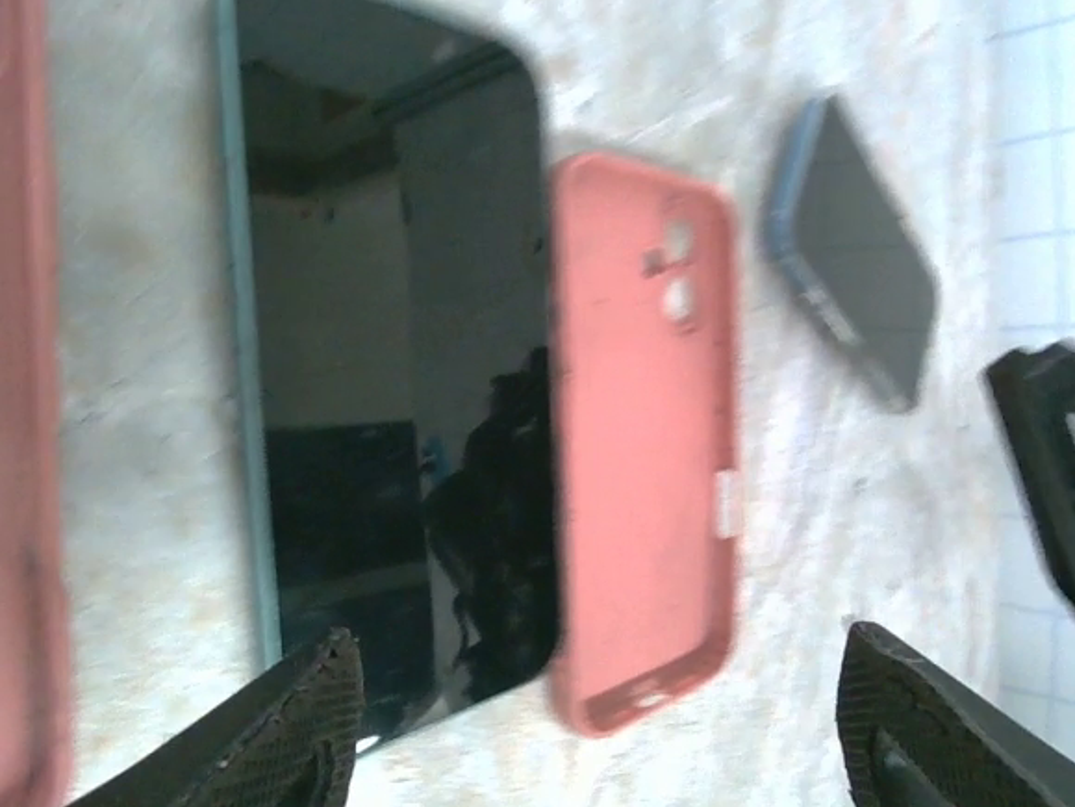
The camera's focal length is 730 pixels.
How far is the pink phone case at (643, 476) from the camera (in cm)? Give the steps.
True size ≈ 15.1 cm
Edges: (642, 715), (646, 164)
Size in the image = √((646 − 642)² + (715 − 164)²) = 551 px
Distance = focal length × true size / size in the image = 730 × 15.1 / 551 = 20.0 cm
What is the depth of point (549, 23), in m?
0.182
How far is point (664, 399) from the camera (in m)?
0.214
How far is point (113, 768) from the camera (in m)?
0.112
